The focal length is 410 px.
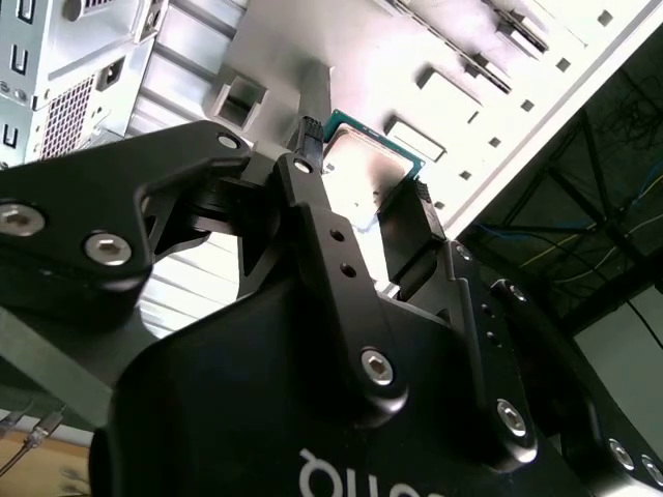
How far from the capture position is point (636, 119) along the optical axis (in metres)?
1.23

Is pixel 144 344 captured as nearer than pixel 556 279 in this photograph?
Yes

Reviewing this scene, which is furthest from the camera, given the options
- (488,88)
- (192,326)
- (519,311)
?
(488,88)

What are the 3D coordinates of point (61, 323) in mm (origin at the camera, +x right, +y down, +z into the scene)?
(-42, 12, 64)

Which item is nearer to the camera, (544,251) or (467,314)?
(467,314)

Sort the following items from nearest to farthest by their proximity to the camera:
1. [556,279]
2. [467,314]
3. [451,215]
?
[467,314] → [451,215] → [556,279]

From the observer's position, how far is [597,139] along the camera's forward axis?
49.62 inches

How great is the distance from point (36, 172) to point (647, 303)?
1477 millimetres

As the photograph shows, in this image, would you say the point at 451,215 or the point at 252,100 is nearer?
the point at 252,100

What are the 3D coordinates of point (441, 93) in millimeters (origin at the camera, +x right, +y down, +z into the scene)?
(92, -125, 333)

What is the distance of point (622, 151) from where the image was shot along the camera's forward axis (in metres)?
1.29

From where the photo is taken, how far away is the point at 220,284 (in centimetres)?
47.6

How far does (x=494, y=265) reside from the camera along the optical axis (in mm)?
1540

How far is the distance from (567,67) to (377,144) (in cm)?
28.9

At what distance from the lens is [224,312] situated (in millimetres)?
72

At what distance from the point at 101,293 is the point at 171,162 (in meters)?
0.04

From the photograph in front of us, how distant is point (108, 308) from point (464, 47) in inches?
13.32

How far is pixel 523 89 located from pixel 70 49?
331 mm

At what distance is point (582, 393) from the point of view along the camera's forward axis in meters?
0.10

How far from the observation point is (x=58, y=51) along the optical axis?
176mm

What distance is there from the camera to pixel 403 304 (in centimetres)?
9.7

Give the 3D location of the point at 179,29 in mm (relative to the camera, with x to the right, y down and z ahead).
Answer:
(-115, -168, 314)
